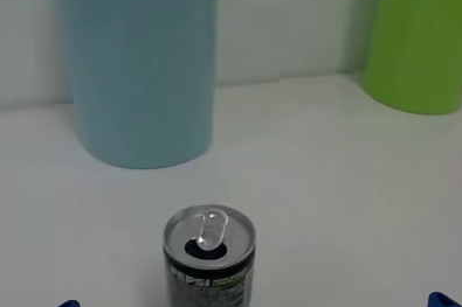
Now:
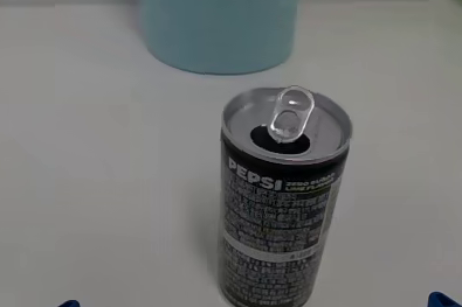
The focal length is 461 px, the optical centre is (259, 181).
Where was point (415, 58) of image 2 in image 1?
[314, 134]
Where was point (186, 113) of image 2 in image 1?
[127, 208]
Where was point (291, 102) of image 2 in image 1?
[212, 216]
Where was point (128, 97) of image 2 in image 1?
[74, 197]
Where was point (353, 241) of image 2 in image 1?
[273, 303]
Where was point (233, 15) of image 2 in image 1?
[159, 120]
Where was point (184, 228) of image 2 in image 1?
out of view
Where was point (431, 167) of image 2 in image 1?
[329, 232]
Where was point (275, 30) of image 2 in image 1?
[195, 127]
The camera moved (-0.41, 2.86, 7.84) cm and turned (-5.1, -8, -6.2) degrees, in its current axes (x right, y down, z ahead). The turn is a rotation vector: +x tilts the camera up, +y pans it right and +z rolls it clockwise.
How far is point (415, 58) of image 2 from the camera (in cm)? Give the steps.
Same point in image 1: (314, 134)
Lens distortion: small
With the camera's turn undone = (314, 134) rotated by (5.1, 8, 6.2) degrees = (389, 100)
Parallax in y = 100 - 58 = 42 px
Pixels from centre = 100 - 181 = -81 px
Depth = (focal length * move down - pixels from centre * move ahead) / parallax = (461 * 2.86 - (-81) * 7.84) / 42 = (1318.46 - (-635.04)) / 42 = 1953.5 / 42 = 46.5 cm
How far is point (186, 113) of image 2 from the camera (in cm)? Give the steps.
Same point in image 1: (127, 208)
Lens distortion: small
With the camera's turn undone = (127, 208) rotated by (5.1, 8, 6.2) degrees = (194, 156)
Parallax in y = 156 - 113 = 43 px
Pixels from centre = 156 - 181 = -25 px
Depth = (focal length * move down - pixels from centre * move ahead) / parallax = (461 * 2.86 - (-25) * 7.84) / 43 = (1318.46 - (-196)) / 43 = 1514.46 / 43 = 35.2 cm
